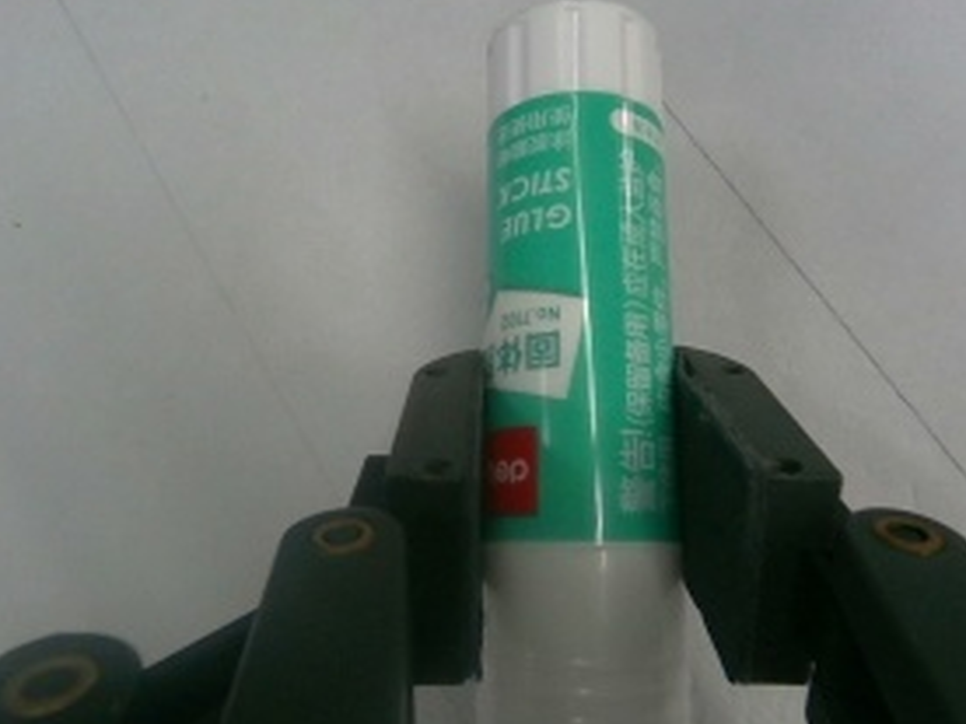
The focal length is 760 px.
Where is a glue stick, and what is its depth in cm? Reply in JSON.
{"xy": [586, 687], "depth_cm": 7.3}
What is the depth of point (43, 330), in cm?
14.4
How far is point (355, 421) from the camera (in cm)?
13.7
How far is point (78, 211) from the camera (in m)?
0.15
